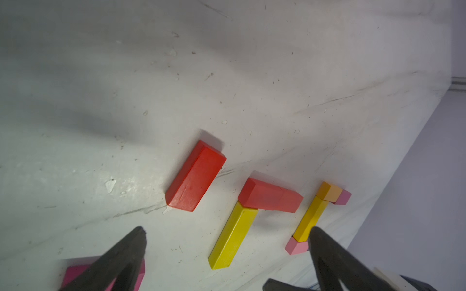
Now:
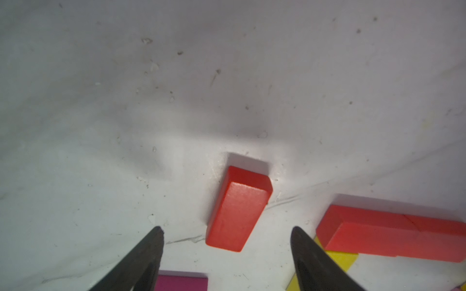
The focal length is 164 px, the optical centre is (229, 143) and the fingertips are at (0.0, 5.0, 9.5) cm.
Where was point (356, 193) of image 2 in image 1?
[260, 170]
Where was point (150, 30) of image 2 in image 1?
[180, 30]
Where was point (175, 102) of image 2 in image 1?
[177, 82]
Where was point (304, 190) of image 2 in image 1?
[237, 165]
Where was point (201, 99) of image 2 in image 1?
[196, 86]
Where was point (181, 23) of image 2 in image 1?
[201, 36]
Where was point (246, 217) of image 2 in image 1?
[205, 180]
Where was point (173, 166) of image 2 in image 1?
[156, 132]
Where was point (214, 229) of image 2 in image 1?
[178, 192]
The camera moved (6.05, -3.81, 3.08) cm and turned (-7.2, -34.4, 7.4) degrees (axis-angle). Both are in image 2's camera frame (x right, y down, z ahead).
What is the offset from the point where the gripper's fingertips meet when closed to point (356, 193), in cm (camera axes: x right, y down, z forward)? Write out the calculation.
In image 1: (260, 170)
Lens distortion: small
With the camera's turn undone = (260, 170) rotated by (7.2, 34.4, -7.4) degrees = (395, 141)
Disparity in y = 141 - 193 = -52 px
Pixels from centre = 141 - 143 = -2 px
Depth = (focal length * move down - pixels from centre * move ahead) / disparity = (164 * (-3.81) - (-2) * 3.08) / (-52) = (-624.84 - (-6.16)) / (-52) = -618.68 / (-52) = 11.9 cm
Right of the camera: about 9.3 cm
Down from the camera: about 3.4 cm
Offset = (right, down, depth) - fingertips = (9.3, 3.4, 11.9) - (0.0, 5.0, 9.5) = (9.3, -1.6, 2.4) cm
Between the fingers? no
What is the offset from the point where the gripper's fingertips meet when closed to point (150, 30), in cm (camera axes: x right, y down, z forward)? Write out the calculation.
In image 1: (180, 30)
Lens distortion: small
With the camera's turn undone = (180, 30) rotated by (7.2, 34.4, -7.4) degrees = (264, 1)
Disparity in x = 264 - 150 = 114 px
Pixels from centre = 264 - 229 = 35 px
Depth = (focal length * move right - pixels from centre * move ahead) / disparity = (164 * 6.05 - 35 * 3.08) / 114 = (992.2 - 107.8) / 114 = 884.4 / 114 = 7.8 cm
Right of the camera: about -3.7 cm
Down from the camera: about -5.0 cm
Offset = (right, down, depth) - fingertips = (-3.7, -5.0, 7.8) - (0.0, 5.0, 9.5) = (-3.7, -10.0, -1.7) cm
Between the fingers? no
